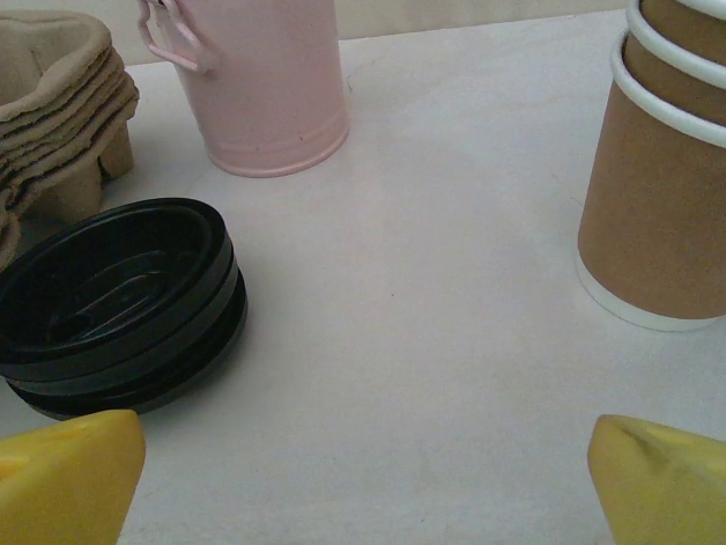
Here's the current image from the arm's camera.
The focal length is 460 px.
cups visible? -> yes
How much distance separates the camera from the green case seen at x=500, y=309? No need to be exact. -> not in frame
